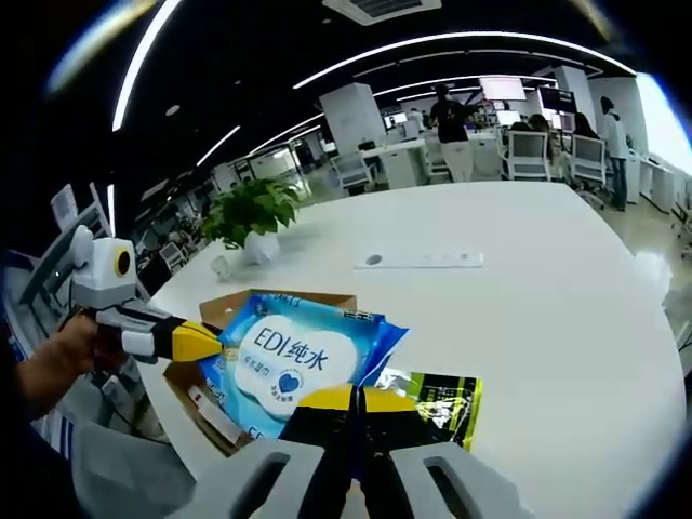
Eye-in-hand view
the surface at 496,186 or the surface at 195,394 farther away: The surface at 496,186.
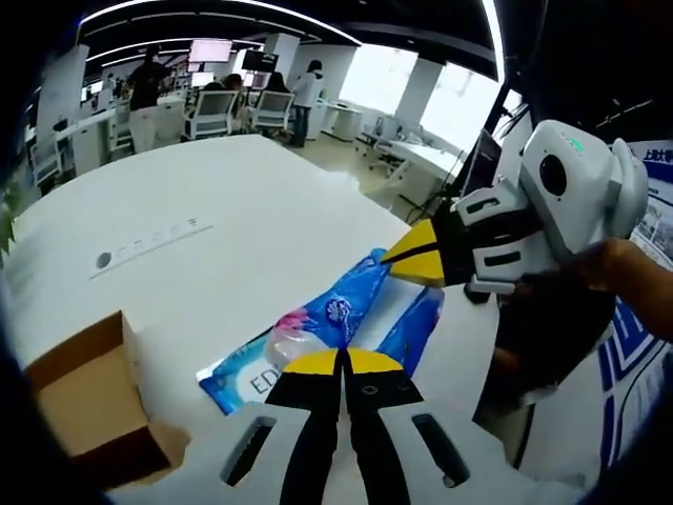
the white table @ 231,242 or the surface at 408,109 farther away: The surface at 408,109.
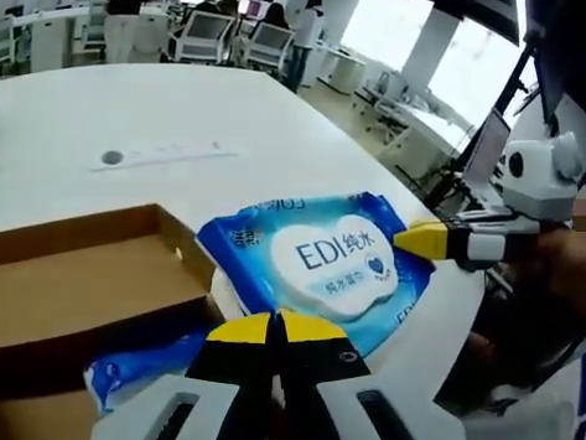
the white table @ 58,138 or the blue wipes pack @ 325,262 farther away: The white table.
